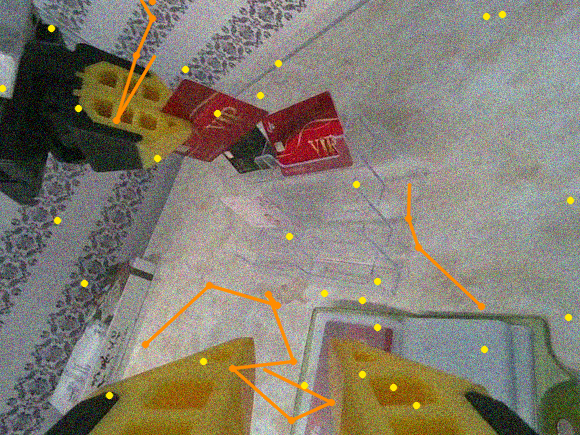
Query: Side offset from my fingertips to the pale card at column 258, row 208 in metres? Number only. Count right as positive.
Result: -0.031
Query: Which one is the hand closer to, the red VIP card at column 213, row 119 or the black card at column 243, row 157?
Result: red VIP card
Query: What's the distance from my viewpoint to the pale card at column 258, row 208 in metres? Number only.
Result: 0.359
